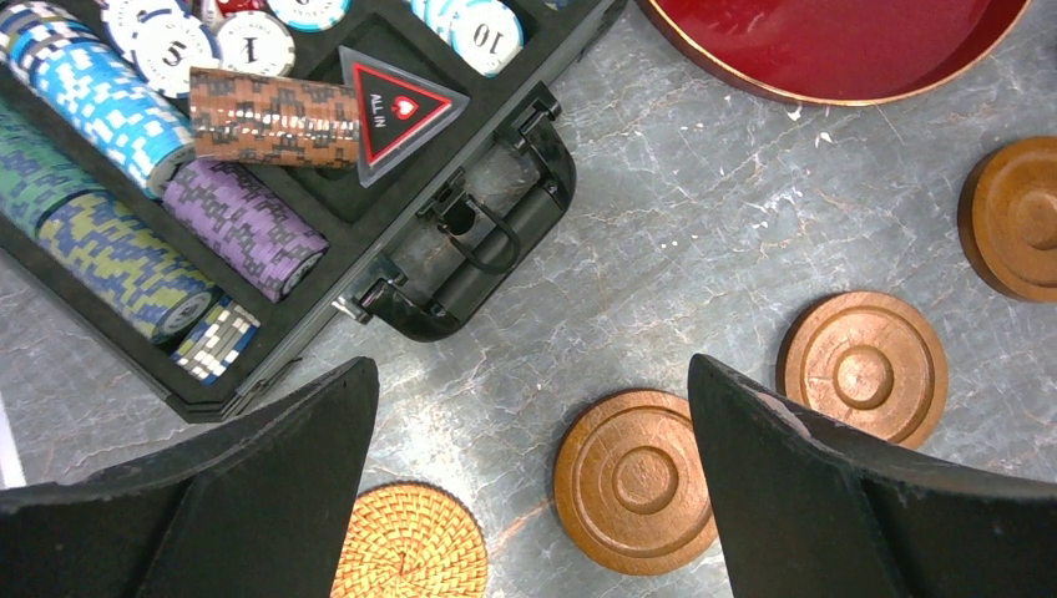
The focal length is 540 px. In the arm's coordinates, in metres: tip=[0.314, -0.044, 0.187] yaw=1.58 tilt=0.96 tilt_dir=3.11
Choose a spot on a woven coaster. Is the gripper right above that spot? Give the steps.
Woven coaster: at (413, 551)
Spot straight below the gripper: (514, 354)
Offset right in the image: about -0.059 m
Offset up in the image: about -0.112 m
Image right, in the arm's axes = (cos(yaw), sin(yaw)) = (cos(1.58), sin(1.58)) = (-0.009, 1.000)
Image up, in the arm's axes = (-sin(yaw), cos(yaw)) = (-1.000, -0.009)
Move = offset right * image right + offset up * image up = -0.059 * (-0.009, 1.000) + (-0.112) * (-1.000, -0.009) = (0.113, -0.058) m
Target = tip + move = (0.314, -0.044) + (0.113, -0.058) = (0.427, -0.102) m
Distance to move = sqrt(0.113^2 + (-0.058)^2) = 0.127 m
Lined up (within 0.02 m)? 0.127 >= 0.02, so no
